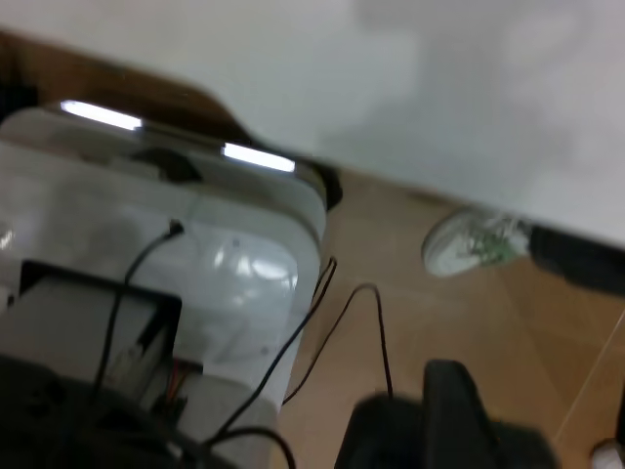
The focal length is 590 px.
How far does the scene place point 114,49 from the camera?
1.263ft

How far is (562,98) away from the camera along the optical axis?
377 mm

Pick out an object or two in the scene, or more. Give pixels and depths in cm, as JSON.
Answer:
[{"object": "floor", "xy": [459, 322], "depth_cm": 67.6}]

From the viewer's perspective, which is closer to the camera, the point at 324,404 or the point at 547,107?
the point at 547,107

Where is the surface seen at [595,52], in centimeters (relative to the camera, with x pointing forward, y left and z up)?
(36.7, -17.6, 11.5)

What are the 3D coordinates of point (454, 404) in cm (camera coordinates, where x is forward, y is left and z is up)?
(10.2, -2.5, -2.8)

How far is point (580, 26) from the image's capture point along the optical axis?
1.189ft

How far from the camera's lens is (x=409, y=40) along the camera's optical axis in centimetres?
37.1

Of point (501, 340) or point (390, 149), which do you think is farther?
point (501, 340)

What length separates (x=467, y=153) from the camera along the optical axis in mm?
393

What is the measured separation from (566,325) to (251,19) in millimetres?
498

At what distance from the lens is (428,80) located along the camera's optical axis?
37.9 cm

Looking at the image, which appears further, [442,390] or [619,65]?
[619,65]

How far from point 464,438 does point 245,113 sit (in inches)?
12.96

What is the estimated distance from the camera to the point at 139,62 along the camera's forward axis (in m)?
0.39

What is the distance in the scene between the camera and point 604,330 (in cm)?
66.9

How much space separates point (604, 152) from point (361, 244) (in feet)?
0.96

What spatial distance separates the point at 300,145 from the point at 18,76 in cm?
20.0
